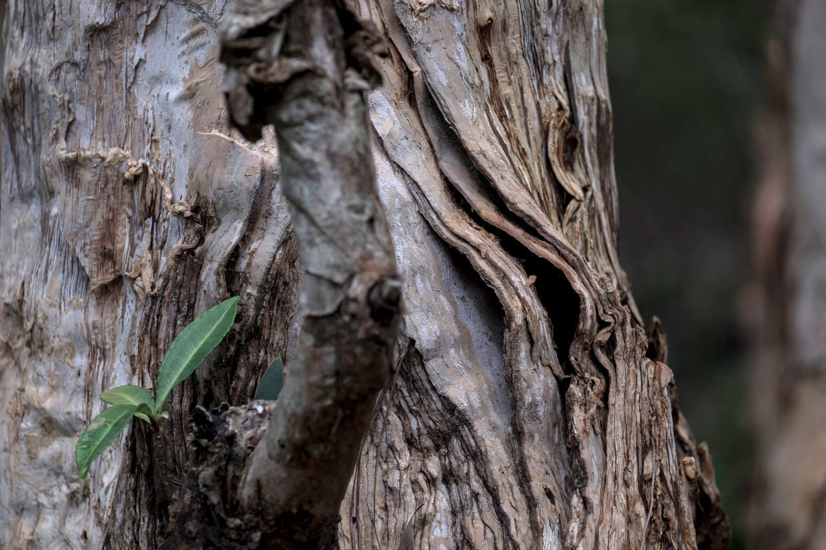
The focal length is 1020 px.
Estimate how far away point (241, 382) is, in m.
0.522
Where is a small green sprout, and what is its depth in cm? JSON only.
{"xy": [165, 383], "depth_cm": 48.2}
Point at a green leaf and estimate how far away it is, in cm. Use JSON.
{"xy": [193, 347], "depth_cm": 48.2}
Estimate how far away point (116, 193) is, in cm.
56.4
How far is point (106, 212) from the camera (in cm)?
56.7
